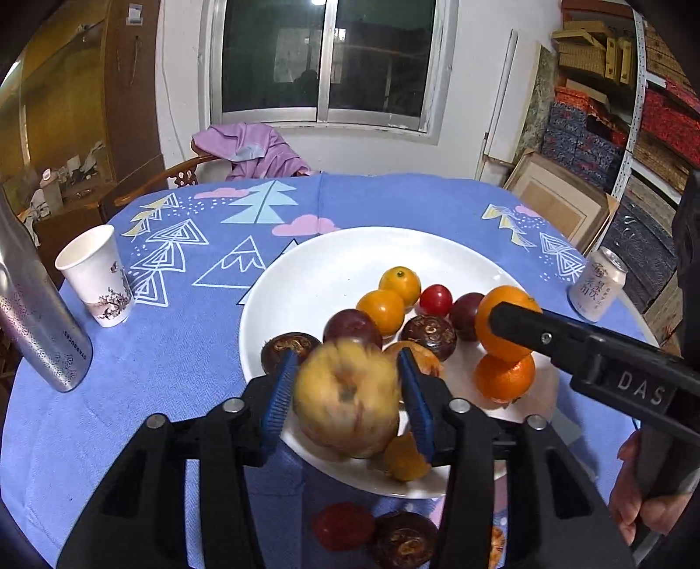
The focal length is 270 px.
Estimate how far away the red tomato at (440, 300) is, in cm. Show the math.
Physical span ≈ 2.9 cm
Opposite edges: (419, 297), (453, 303)
Span in the image = √((453 − 419)² + (303 − 297)²) = 35 px
Depth = focal length × physical span ÷ span in the image = 270 × 2.9 ÷ 35 = 22.4 cm
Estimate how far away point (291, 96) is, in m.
1.061
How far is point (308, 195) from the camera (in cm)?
39.4
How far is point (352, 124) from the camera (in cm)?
117.2
